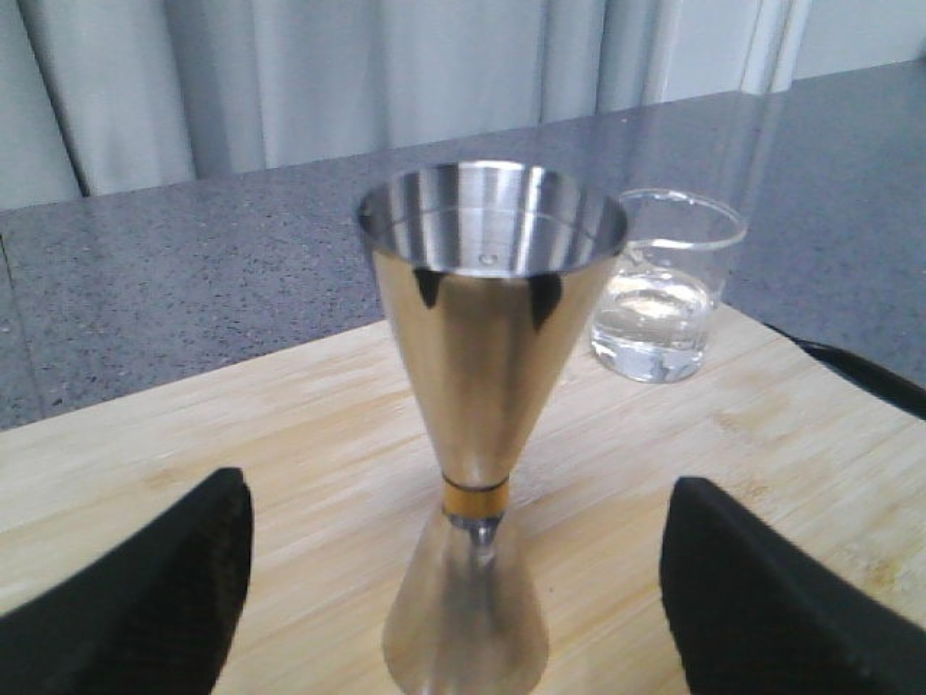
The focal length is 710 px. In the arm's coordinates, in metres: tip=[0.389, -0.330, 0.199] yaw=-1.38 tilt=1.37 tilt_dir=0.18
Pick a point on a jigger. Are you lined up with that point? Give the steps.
Jigger: pixel (485, 435)
Spot straight below the gripper: below the picture
Error right in the picture ≈ 0.004 m
Error up in the picture ≈ 0.019 m
Picture right, in the arm's axes = (cos(yaw), sin(yaw)) = (cos(-1.38), sin(-1.38)) = (0.190, -0.982)
Picture up, in the arm's axes = (-sin(yaw), cos(yaw)) = (0.982, 0.190)
Move = error right × picture right + error up × picture up = 0.004 × (0.190, -0.982) + 0.019 × (0.982, 0.190) = (0.019, 0.000) m
New position = tip + move = (0.389, -0.330) + (0.019, 0.000) = (0.408, -0.330) m
Distance to move = √(0.019² + 0.000²) = 0.019 m
Lined up (within 0.02 m)? 0.019 < 0.02, so yes
